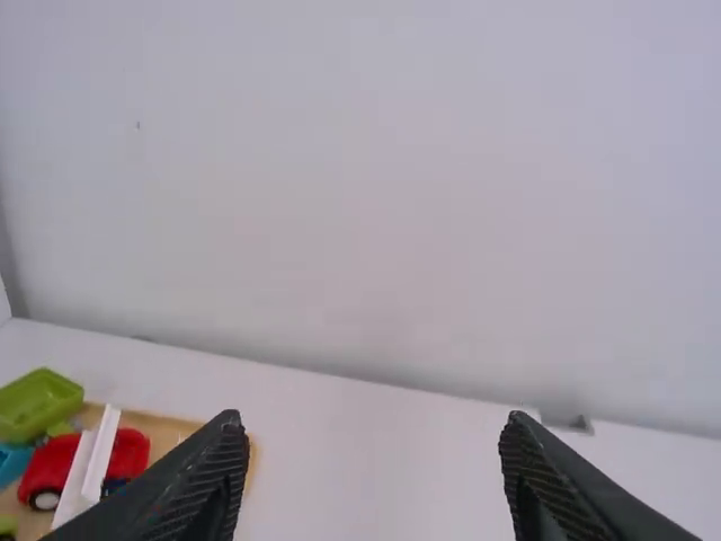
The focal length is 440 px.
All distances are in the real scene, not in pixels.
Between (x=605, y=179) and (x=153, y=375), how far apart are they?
0.57m

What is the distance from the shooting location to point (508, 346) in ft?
1.87

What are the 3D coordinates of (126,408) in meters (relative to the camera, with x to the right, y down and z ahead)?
(-0.262, 0.144, 0.469)

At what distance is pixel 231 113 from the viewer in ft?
1.56

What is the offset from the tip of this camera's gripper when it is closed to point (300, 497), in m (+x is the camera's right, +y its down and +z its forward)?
(-0.068, 0.179, 0.325)

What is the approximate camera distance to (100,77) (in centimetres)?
47.4

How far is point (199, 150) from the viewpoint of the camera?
498 millimetres

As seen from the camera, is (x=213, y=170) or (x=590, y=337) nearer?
(x=213, y=170)

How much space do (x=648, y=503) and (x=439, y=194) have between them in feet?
1.33

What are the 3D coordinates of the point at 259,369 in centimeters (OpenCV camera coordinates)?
(-14.5, 12.3, 57.4)

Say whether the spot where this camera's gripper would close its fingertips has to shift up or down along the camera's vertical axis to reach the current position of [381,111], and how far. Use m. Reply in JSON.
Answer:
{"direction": "up", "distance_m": 0.207}

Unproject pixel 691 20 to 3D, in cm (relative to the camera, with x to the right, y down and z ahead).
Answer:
(30.0, -23.7, 40.8)

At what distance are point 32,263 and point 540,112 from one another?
2.157 ft

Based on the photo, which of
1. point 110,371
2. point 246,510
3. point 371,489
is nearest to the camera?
point 246,510

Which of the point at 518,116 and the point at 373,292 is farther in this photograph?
the point at 373,292

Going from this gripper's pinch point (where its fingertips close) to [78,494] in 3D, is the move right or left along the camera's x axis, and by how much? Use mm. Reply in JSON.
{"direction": "left", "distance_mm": 241}

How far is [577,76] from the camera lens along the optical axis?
43.4 cm

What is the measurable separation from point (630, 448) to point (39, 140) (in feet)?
2.63

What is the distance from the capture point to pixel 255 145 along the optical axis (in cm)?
49.0

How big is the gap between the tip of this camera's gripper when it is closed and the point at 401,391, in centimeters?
49.6

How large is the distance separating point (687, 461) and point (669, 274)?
23.3 centimetres

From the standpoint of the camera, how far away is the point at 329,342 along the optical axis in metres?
0.59

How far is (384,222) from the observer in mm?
514

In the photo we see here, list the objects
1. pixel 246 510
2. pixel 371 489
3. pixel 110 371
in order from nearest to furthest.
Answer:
pixel 246 510, pixel 371 489, pixel 110 371

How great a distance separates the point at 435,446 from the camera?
0.50m

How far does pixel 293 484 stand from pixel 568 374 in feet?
1.24

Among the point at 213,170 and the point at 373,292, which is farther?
the point at 373,292
